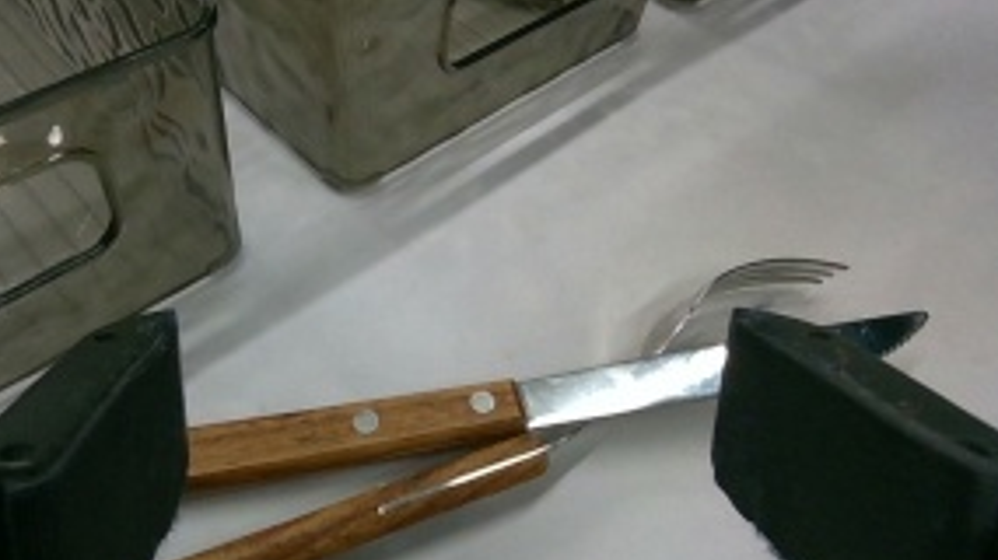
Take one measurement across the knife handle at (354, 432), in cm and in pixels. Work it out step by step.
Physical span: about 1.4 cm
Edge pixels: (350, 403), (359, 462)
Apparent span = sqrt((359 - 350)^2 + (462 - 403)^2) = 60 px
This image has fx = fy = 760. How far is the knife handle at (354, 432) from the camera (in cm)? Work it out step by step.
Distance = focal length * physical span / apparent span = 760 * 1.4 / 60 = 17.7 cm
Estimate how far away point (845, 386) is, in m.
0.076
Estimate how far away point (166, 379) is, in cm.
8.5
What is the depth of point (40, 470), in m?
0.062
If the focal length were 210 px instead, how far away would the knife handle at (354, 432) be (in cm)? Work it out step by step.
Distance = focal length * physical span / apparent span = 210 * 1.4 / 60 = 4.9 cm
